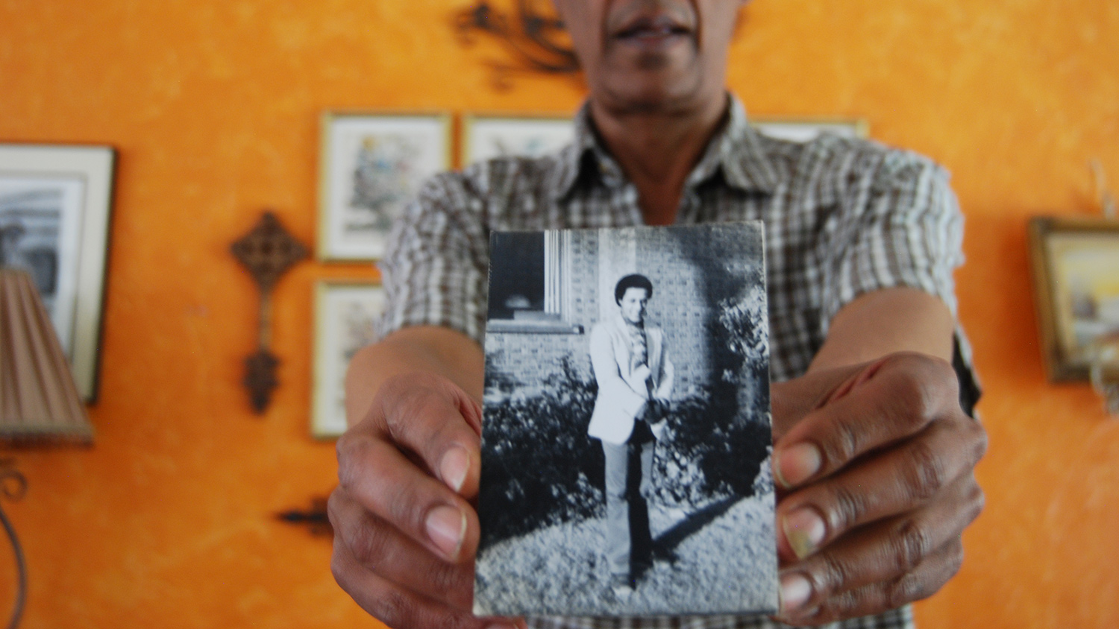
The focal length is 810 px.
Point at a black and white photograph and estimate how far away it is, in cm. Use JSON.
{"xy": [626, 425], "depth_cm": 24.3}
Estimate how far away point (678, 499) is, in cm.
24.0
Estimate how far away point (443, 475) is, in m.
0.25
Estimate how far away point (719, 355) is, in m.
0.24
